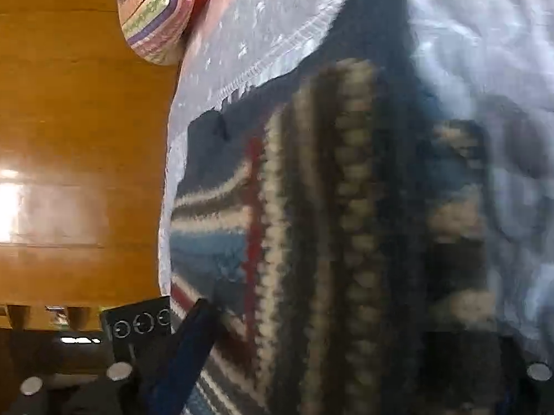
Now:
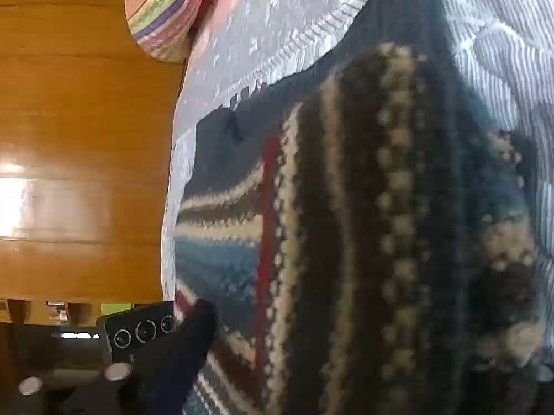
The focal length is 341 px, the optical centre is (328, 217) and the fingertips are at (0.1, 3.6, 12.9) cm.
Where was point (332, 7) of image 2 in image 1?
[312, 13]
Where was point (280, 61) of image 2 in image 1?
[266, 65]
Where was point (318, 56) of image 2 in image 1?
[300, 59]
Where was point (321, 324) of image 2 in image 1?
[303, 294]
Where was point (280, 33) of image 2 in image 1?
[267, 38]
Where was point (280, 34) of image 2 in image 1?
[266, 39]
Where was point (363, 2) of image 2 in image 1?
[339, 8]
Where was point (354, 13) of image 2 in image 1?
[331, 19]
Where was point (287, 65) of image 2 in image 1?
[272, 69]
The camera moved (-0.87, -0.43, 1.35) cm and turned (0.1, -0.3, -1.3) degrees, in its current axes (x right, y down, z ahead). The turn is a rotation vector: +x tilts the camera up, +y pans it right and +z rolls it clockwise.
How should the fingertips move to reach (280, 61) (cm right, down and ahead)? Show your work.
Match in image 1: (266, 65)
Lens distortion: too large to triangulate
Depth by eye ≈ 25.1 cm
Right of the camera ≈ -3.8 cm
Down from the camera ≈ -12.5 cm
From the fingertips = (right, down, depth) − fingertips = (-3.8, -12.5, 25.1) − (0.1, 3.6, 12.9) = (-3.9, -16.1, 12.2) cm
If I closed now, would that point be between the fingertips? no
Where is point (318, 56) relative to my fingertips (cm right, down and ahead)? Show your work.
Match in image 1: (300, 59)
Lens distortion: large, but it mostly cancels out here
With the camera's turn undone = (300, 59) rotated by (-0.1, 0.3, 1.3) degrees = (305, 59)
Shift in x = 305 − 318 = -13 px
Pixels from centre = 305 − 328 = -23 px
Depth = (focal length × move right − pixels from centre × move ahead) ÷ shift = (341 × (-0.87) − (-23) × 1.35) ÷ (-13) = (-296.67 − (-31.05)) ÷ (-13) = -265.62 ÷ (-13) = 20.4 cm
Right of the camera ≈ -0.7 cm
Down from the camera ≈ -10.5 cm
From the fingertips = (right, down, depth) − fingertips = (-0.7, -10.5, 20.4) − (0.1, 3.6, 12.9) = (-0.8, -14.1, 7.5) cm
If I closed now, would that point be between the fingertips? no
